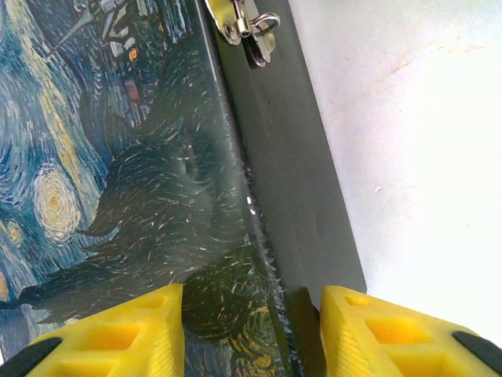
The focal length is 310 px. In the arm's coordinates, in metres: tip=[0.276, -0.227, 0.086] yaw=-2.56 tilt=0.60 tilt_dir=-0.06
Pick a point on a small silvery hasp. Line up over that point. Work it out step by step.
Small silvery hasp: pixel (247, 27)
Spot straight below the gripper: (256, 303)
Gap right in the picture ≈ 0.001 m
Gap up in the picture ≈ 0.078 m
Picture right, in the arm's axes = (cos(yaw), sin(yaw)) = (cos(-2.56), sin(-2.56)) = (-0.836, -0.549)
Picture up, in the arm's axes = (-sin(yaw), cos(yaw)) = (0.549, -0.836)
Move = gap right × picture right + gap up × picture up = 0.001 × (-0.836, -0.549) + 0.078 × (0.549, -0.836) = (0.042, -0.066) m
Goal = tip + move = (0.276, -0.227) + (0.042, -0.066) = (0.318, -0.293) m
Length of the move = √(0.042² + (-0.066)²) = 0.078 m
Lined up before the move (within 0.02 m)? 0.078 ≥ 0.02, so no
